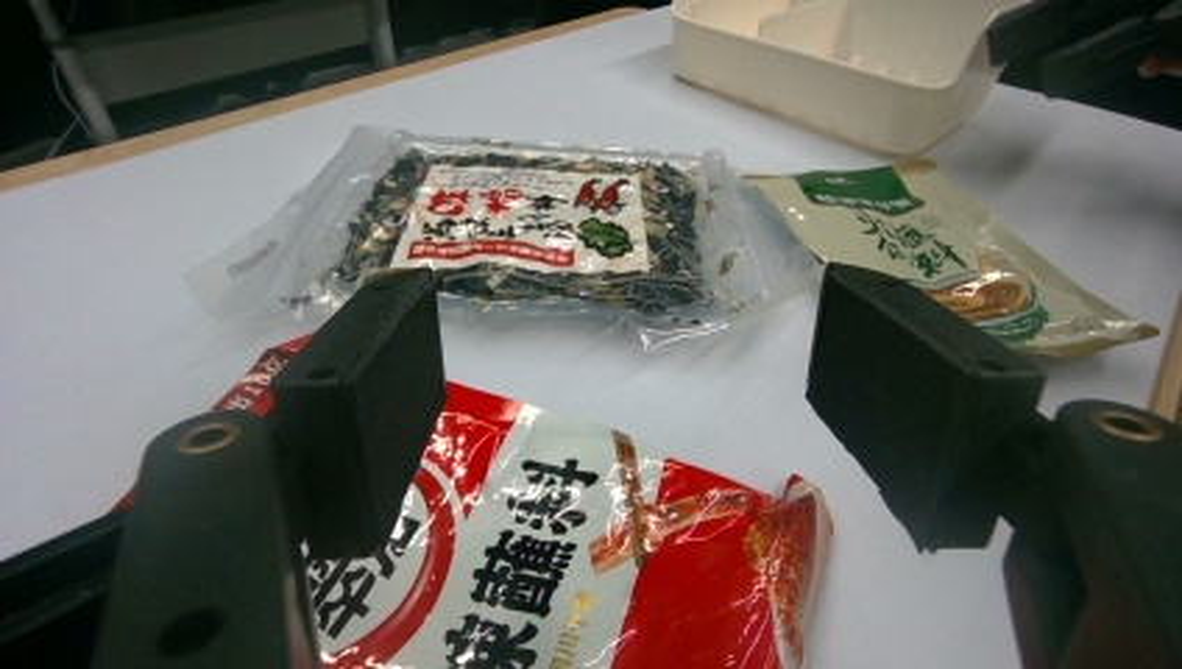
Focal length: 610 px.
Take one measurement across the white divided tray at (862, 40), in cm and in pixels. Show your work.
Physical size ≈ 22.4 cm
Edge pixels: (681, 76), (996, 76)
Apparent size = 996 − 681 = 315 px
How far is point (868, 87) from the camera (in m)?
0.391
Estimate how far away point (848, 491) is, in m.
0.215
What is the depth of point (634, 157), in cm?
37.4
